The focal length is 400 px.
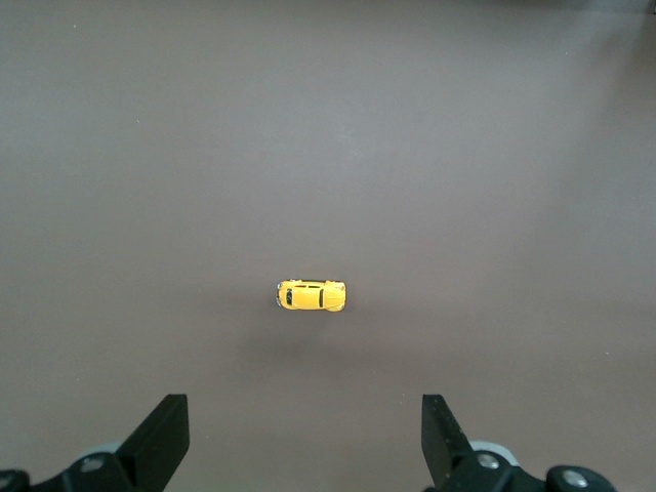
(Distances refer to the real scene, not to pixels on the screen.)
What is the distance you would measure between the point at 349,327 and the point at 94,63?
58.1 cm

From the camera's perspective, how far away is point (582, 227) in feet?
2.06

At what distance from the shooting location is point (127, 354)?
667 millimetres

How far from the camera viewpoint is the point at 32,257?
65.3cm

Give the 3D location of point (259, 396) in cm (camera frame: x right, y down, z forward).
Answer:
(-12.1, 24.7, 67.1)

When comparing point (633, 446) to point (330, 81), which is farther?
point (633, 446)

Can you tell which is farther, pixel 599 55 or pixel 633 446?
pixel 633 446

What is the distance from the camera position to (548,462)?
67.2cm

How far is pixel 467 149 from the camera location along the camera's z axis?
61.8 centimetres

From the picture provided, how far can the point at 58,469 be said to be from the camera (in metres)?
0.69

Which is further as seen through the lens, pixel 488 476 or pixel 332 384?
pixel 332 384

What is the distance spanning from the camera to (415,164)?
2.042 feet

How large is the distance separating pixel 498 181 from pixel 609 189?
0.17m

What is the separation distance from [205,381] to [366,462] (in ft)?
1.01

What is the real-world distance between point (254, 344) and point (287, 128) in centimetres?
35.5

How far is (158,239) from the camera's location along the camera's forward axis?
0.65m

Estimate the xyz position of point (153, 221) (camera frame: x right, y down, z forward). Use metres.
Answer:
(-0.288, -0.046, 0.642)

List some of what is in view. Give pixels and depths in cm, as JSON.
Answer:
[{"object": "car", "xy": [312, 295], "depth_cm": 61.3}]
